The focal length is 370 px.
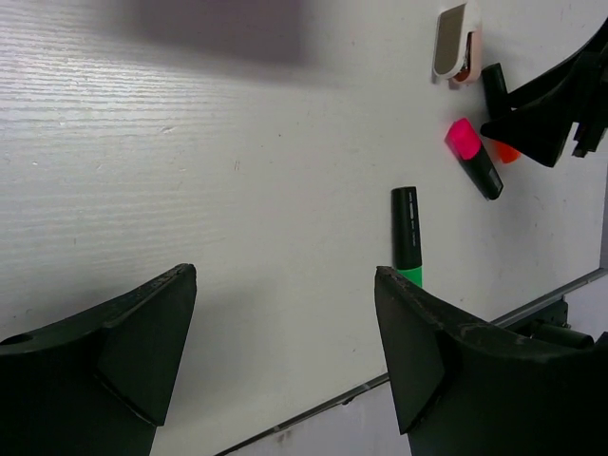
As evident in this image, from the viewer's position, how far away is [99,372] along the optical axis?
7.9 cm

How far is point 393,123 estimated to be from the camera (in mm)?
323

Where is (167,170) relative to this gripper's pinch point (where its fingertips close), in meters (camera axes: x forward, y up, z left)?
(0.075, 0.054, 0.073)

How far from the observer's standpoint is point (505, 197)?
0.437 meters

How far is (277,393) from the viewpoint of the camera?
28.9 cm

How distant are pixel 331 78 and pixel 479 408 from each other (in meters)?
0.263

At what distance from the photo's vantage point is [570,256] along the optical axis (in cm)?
55.8

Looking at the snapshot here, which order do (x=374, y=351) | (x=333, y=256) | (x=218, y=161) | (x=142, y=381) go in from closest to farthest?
(x=142, y=381), (x=218, y=161), (x=333, y=256), (x=374, y=351)

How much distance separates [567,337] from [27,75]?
22.96 inches

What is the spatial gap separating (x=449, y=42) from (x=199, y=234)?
27.6 cm

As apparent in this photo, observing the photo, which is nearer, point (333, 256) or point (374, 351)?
point (333, 256)

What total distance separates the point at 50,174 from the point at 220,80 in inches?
4.43

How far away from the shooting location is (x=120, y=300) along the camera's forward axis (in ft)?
0.338

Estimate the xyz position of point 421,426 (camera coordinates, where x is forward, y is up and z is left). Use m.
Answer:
(0.093, -0.049, -0.031)

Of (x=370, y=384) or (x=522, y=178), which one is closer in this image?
(x=370, y=384)

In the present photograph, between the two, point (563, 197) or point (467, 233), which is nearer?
point (467, 233)

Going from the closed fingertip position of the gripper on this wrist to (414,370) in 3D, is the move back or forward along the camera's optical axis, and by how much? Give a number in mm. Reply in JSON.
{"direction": "back", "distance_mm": 51}

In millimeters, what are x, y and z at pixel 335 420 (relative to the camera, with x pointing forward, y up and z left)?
(322, -164, -34)

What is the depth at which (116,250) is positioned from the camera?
0.214 meters

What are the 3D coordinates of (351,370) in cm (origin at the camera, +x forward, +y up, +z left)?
(33.0, -12.4, -4.8)

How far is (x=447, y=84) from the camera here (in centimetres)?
35.7

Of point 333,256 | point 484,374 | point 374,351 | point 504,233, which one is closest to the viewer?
point 484,374

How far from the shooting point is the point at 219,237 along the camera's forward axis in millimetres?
248

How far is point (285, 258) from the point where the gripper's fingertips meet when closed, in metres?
0.129

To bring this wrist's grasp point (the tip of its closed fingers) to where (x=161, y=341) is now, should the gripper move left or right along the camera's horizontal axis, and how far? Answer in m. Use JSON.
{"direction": "left", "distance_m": 0.036}

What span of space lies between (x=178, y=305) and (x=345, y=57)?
0.238 meters

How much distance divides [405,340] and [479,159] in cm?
32.6
